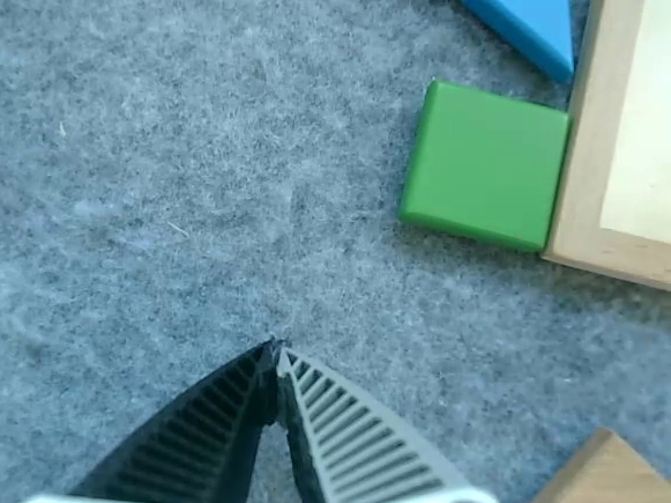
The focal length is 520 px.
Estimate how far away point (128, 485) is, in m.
0.082
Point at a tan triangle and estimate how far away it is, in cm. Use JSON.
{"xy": [608, 496], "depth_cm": 12.0}
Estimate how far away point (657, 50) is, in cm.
13.1
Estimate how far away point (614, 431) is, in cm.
13.0
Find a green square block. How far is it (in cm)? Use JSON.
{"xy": [487, 156], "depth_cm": 12.6}
